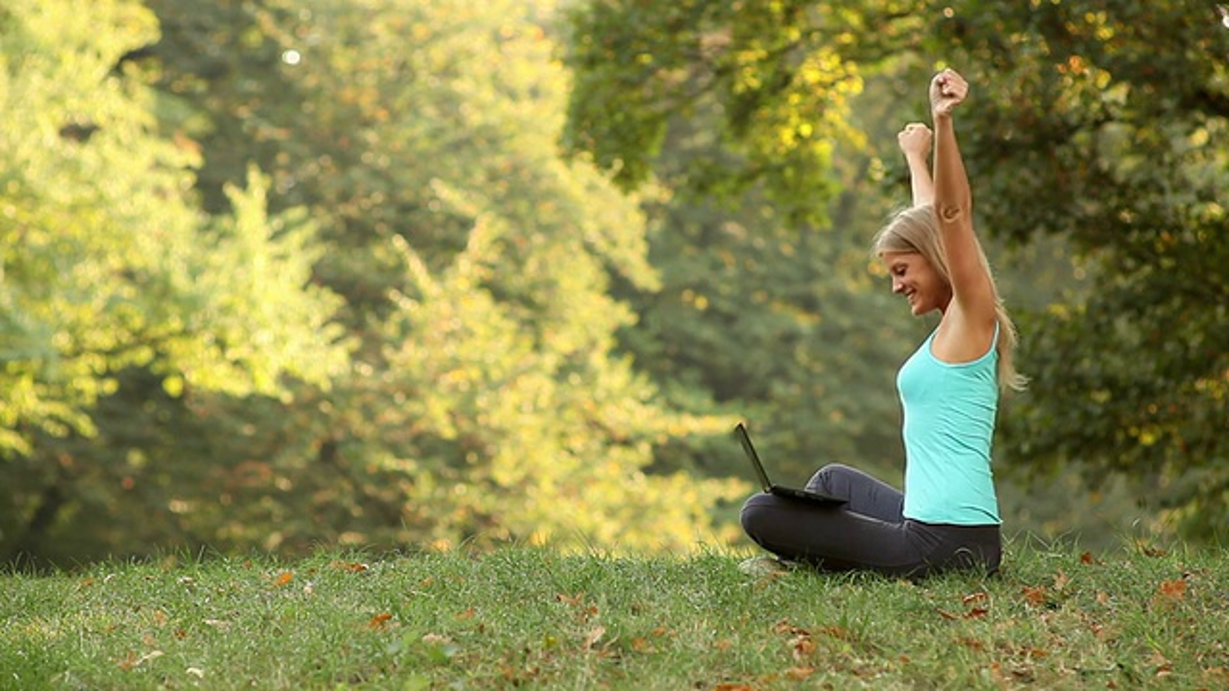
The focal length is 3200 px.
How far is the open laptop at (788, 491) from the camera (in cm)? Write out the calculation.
Endpoints: (734, 427), (837, 506)
Real span ≈ 45.1 cm
Span in the image = √((837 - 734)² + (506 - 427)²) = 130 px
Depth = focal length × real span / span in the image = 3200 × 45.1 / 130 = 1110.2 cm
